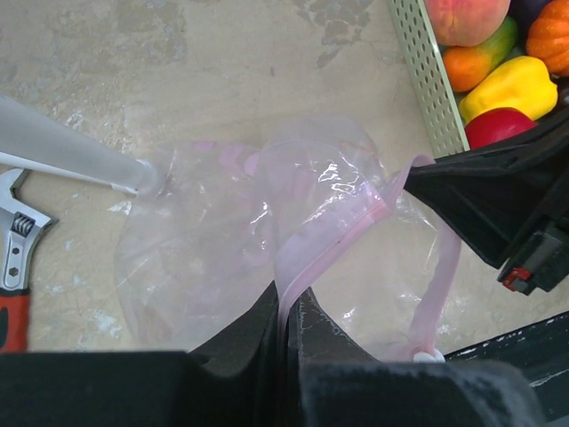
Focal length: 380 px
Where along the depth axis is the spot at pixel (455, 148), counting from the camera?
[A] 112.2 cm [B] 65.6 cm [C] 191.8 cm [D] 38.4 cm
[D]
What depth does the camera see the spot at pixel (2, 149) at?
[A] 8.4 cm [B] 18.3 cm [C] 39.9 cm
[B]
Based on this photo, what's the distance between the spot at pixel (60, 29) and the spot at pixel (2, 149)?
[A] 47.9 cm [B] 31.8 cm
[B]
What depth would a depth sensor at the camera report for the spot at pixel (191, 116)?
[A] 63.1 cm [B] 43.1 cm [C] 29.4 cm [D] 20.1 cm
[B]
Tell me if the spot at pixel (29, 355) is beyond 1.9 cm from the camera.
[A] No [B] Yes
[B]
